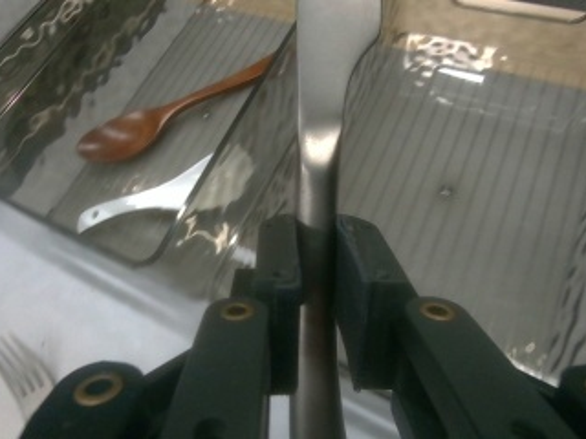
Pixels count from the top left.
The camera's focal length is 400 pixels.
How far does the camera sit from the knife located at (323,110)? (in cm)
8.9 centimetres
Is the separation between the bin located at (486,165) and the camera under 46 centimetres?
yes
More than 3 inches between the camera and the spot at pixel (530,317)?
yes
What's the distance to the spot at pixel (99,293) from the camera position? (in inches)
10.2 inches
